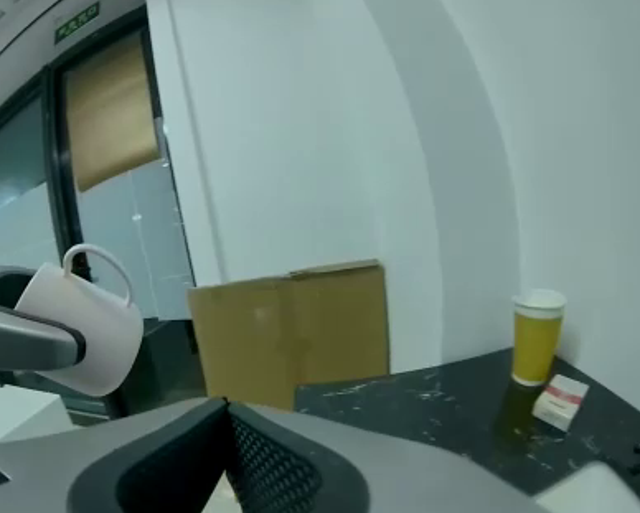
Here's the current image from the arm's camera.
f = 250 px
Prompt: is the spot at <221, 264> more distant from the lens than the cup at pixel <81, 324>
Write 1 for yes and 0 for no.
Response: 1

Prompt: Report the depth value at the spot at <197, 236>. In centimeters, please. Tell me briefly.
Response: Measured from the camera, the spot at <197, 236> is 74.4 centimeters away.

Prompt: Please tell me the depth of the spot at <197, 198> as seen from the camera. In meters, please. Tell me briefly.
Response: The range from the camera to the spot at <197, 198> is 0.735 meters.

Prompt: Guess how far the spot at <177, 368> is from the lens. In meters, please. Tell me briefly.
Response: In this image, the depth of the spot at <177, 368> is roughly 1.163 meters.

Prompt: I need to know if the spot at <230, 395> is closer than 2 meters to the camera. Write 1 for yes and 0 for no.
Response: 1

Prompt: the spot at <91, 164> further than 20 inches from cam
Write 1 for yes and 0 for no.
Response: 1

